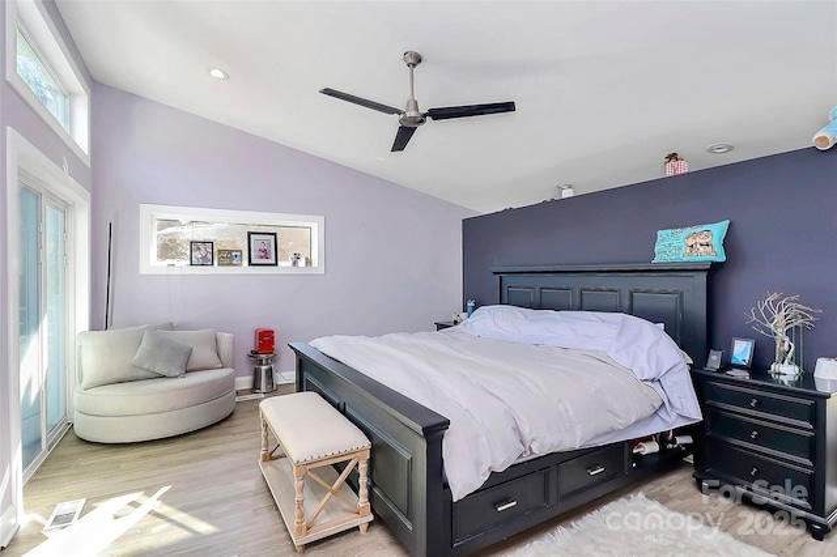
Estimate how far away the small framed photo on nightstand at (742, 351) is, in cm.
267.0
